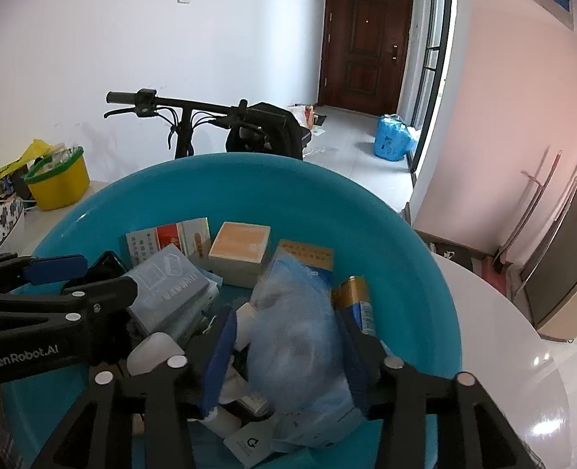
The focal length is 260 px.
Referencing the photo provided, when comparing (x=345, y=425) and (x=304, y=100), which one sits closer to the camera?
(x=345, y=425)

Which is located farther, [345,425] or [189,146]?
[189,146]

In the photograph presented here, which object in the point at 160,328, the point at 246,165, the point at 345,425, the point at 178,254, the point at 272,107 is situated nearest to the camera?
the point at 345,425

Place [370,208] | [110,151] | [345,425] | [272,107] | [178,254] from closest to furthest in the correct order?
[345,425]
[178,254]
[370,208]
[110,151]
[272,107]

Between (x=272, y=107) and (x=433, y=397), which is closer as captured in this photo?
(x=433, y=397)

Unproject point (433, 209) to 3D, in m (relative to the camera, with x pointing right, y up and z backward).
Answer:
(0.823, 0.148, -1.285)

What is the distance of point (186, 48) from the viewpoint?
913mm

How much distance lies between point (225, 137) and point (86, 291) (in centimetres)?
162.8

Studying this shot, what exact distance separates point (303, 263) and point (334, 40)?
3.872 m

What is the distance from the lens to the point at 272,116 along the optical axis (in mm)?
589

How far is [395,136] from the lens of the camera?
83.29 inches

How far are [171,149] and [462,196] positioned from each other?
1532mm

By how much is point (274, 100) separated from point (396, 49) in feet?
7.064

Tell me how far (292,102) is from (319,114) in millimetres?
759

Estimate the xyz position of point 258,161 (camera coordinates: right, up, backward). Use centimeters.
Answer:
(-3.1, 7.7, -26.0)

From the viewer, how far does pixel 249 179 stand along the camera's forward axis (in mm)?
261

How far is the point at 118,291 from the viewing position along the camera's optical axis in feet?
0.403

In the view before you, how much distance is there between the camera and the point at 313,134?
2.580m

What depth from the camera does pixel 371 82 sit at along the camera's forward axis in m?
3.083

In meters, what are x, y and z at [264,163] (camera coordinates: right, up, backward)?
(-0.025, 0.073, -0.258)

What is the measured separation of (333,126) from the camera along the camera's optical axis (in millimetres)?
2879

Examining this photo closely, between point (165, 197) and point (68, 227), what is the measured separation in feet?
0.364

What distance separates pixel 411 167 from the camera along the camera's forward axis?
212.6 cm
